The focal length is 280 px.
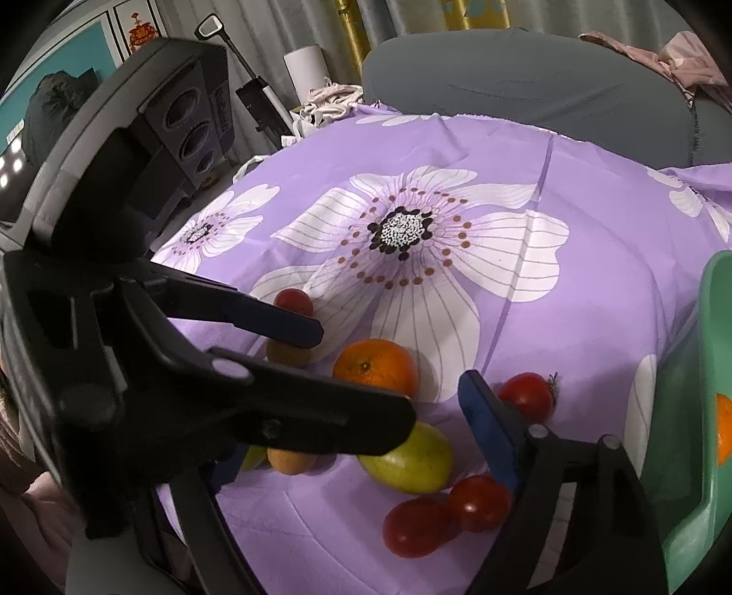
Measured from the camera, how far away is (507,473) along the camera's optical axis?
6.3cm

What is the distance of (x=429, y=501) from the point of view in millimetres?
92

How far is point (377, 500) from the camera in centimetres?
10.8

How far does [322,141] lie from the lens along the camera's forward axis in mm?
462

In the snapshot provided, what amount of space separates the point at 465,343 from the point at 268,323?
0.362ft

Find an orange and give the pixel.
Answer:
(723, 428)

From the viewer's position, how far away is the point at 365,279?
0.20m

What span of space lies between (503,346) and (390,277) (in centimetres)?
8.9

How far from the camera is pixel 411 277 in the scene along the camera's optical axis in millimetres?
189

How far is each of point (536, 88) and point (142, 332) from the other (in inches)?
23.17

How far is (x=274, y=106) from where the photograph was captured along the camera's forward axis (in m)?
1.09

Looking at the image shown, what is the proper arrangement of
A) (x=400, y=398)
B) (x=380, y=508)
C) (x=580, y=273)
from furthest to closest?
(x=580, y=273) > (x=380, y=508) > (x=400, y=398)

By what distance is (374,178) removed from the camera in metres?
0.26

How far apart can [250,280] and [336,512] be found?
6.75 inches

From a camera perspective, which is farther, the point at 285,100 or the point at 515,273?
the point at 285,100

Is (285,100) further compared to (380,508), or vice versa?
(285,100)

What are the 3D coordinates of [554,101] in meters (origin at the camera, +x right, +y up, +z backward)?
(0.328, 0.346, -0.315)

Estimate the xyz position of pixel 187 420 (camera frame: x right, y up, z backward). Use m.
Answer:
(-0.027, -0.018, -0.033)
